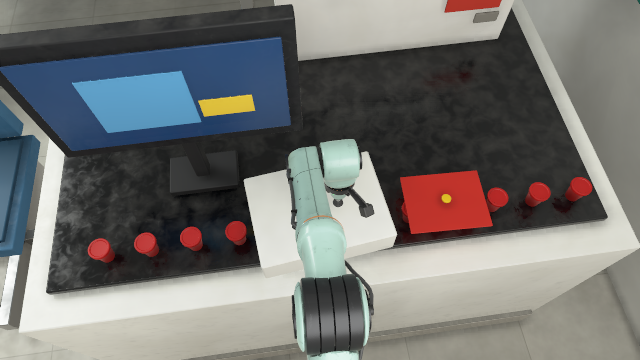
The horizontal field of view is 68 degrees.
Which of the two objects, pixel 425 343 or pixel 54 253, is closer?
pixel 54 253

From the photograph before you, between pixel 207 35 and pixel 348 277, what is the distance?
544 mm

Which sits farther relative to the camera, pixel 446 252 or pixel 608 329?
pixel 608 329

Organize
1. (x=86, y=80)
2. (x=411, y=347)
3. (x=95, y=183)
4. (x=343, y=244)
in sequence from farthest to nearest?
(x=411, y=347) > (x=95, y=183) > (x=86, y=80) > (x=343, y=244)

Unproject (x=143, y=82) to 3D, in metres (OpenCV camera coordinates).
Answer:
(-0.365, -0.202, 0.981)

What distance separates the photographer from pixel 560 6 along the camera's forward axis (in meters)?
2.26

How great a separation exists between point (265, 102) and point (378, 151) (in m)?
0.48

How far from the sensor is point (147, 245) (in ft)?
4.09

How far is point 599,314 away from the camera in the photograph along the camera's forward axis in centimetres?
207.1

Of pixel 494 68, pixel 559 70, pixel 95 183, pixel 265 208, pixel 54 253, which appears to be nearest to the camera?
pixel 265 208

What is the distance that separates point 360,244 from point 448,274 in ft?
1.02

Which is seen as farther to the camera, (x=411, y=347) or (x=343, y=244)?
(x=411, y=347)

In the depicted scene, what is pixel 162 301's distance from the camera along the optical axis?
1.27 meters

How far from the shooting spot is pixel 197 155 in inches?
50.60

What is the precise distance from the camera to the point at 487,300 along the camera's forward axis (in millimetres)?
1683

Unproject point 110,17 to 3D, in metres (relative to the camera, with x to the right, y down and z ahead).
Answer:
(-1.305, -1.012, 2.955)

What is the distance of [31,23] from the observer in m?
2.94

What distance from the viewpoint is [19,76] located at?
922mm

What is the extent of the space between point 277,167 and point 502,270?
0.71m

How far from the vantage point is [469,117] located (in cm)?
150.8

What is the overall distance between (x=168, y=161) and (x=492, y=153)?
38.81 inches

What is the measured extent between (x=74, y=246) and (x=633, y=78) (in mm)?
2059

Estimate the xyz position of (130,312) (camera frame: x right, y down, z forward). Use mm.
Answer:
(-501, 350, 1254)
